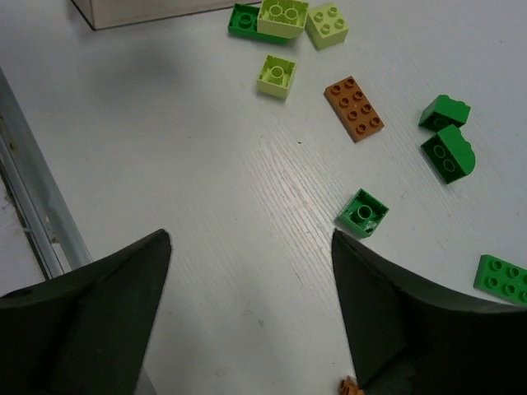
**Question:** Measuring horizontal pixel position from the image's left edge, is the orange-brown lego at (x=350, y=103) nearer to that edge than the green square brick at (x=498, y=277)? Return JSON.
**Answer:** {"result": "yes"}

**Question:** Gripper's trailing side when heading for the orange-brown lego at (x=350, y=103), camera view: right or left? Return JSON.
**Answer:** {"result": "left"}

